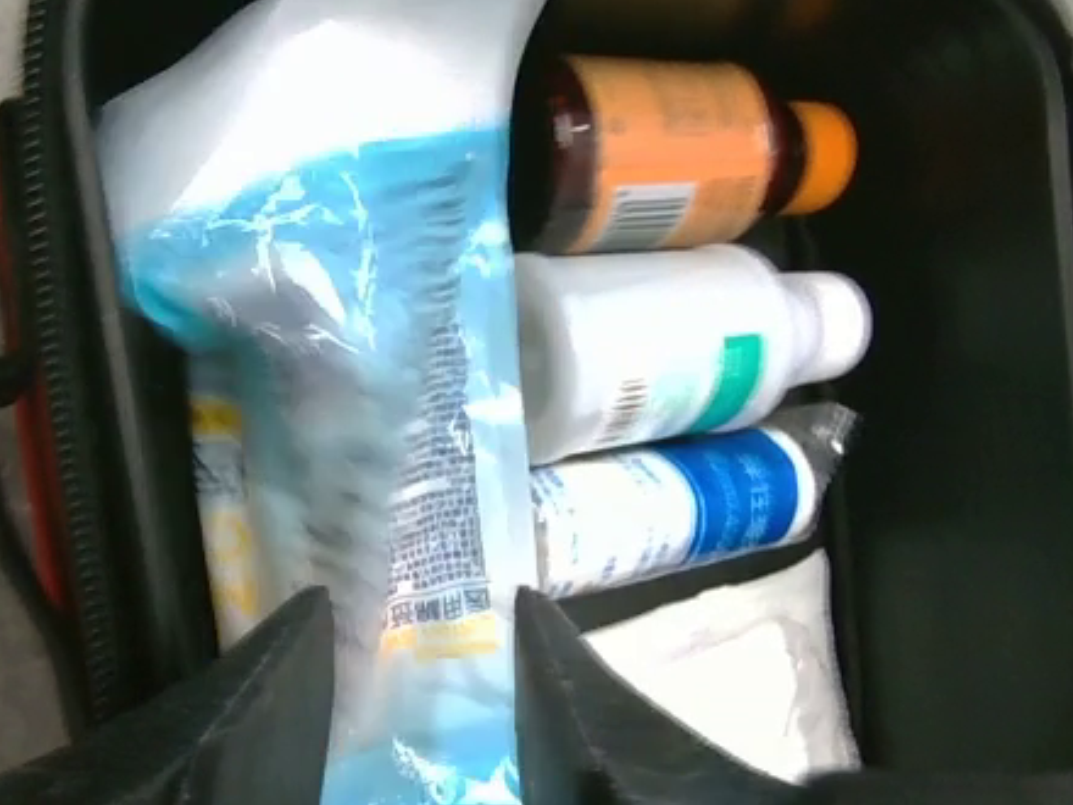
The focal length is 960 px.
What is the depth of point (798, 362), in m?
0.232
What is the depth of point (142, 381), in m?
0.127
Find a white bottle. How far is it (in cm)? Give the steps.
Pixel: (671, 342)
Edges: (690, 252), (700, 430)
Apparent size = sqrt((700 - 690)^2 + (430 - 252)^2) = 178 px
True size: about 4.1 cm
Distance from the camera = focal length * true size / apparent size = 960 * 4.1 / 178 = 22.1 cm
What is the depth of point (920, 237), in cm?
24.8
